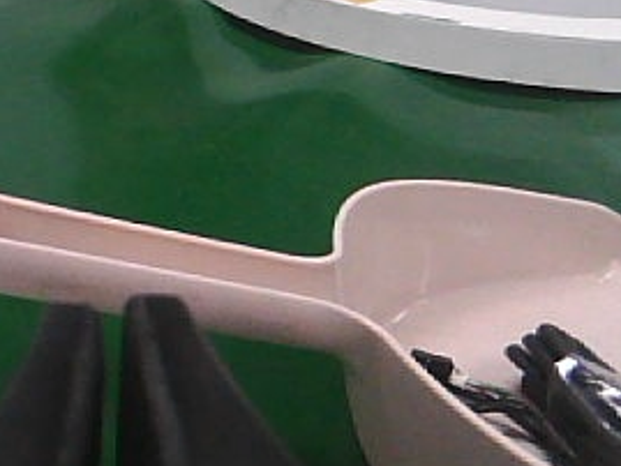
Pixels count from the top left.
<question>Which is closer to the camera if you compare pixel x=536, y=280 and pixel x=128, y=372?</question>
<answer>pixel x=128, y=372</answer>
<question>camera distance: pixel x=529, y=199 less than pixel x=28, y=231?</question>
<answer>no</answer>
<question>How far is pixel x=525, y=77 from pixel x=128, y=372?</question>
<answer>approx. 23.1 inches</answer>
<question>Which one is deeper in the image, pixel x=278, y=275 or pixel x=525, y=77?</question>
<answer>pixel x=525, y=77</answer>
